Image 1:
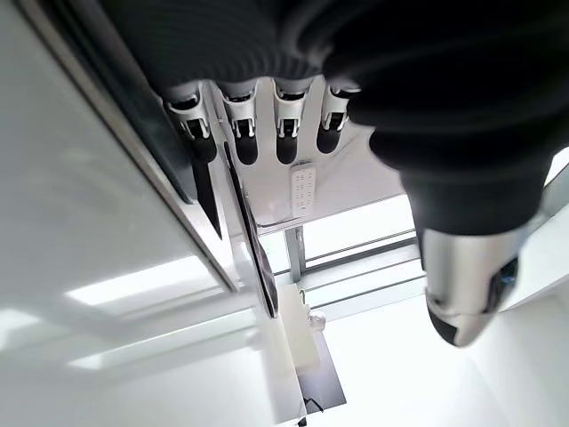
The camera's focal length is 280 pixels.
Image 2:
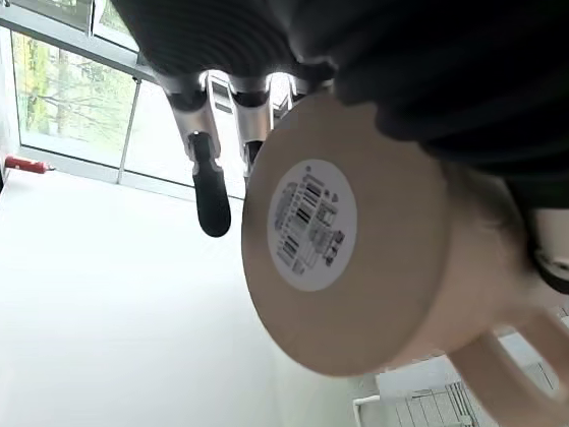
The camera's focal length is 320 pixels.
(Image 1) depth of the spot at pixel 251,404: 17.2 centimetres.
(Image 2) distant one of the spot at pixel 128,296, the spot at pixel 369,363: The spot at pixel 128,296.
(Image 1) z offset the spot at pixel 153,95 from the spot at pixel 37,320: 3.4 centimetres.
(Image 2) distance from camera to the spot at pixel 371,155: 8.4 centimetres.
